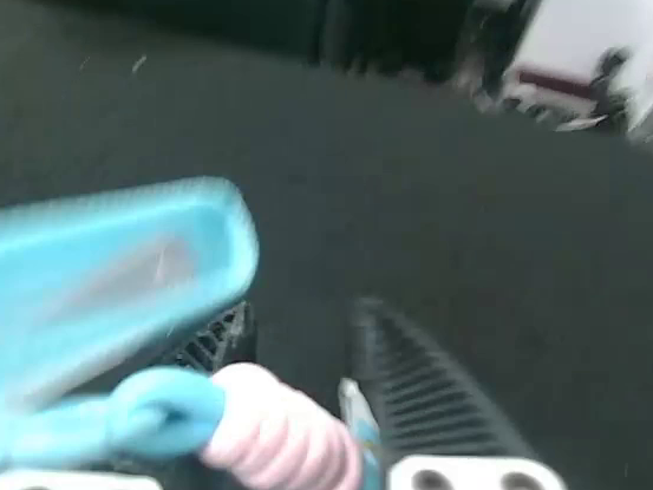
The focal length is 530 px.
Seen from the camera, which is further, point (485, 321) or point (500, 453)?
point (485, 321)

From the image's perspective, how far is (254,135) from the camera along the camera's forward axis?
0.34 m

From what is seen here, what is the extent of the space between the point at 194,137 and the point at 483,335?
206mm

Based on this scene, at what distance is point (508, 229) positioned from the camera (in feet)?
1.04

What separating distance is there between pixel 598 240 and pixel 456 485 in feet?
0.94

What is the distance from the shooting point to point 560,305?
29.5 cm

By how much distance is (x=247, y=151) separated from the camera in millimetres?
330

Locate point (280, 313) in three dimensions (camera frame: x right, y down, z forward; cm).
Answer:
(-2.4, 3.5, 27.2)

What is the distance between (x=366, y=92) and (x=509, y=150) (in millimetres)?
103

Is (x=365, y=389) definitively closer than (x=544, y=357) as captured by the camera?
Yes

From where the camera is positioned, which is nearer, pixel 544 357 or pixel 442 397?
pixel 442 397

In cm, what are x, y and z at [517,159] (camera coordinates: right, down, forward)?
(12.3, -5.5, 35.1)

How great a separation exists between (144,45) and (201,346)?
32.3cm

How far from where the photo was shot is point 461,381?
99mm

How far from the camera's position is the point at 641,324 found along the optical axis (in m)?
0.29

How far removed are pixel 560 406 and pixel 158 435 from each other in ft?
0.77

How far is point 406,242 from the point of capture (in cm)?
30.5

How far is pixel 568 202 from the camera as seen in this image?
1.101 ft

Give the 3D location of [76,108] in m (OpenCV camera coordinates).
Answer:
(-0.161, -0.088, 0.335)

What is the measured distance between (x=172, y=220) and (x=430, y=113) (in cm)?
28.2

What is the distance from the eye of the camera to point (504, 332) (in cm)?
28.2
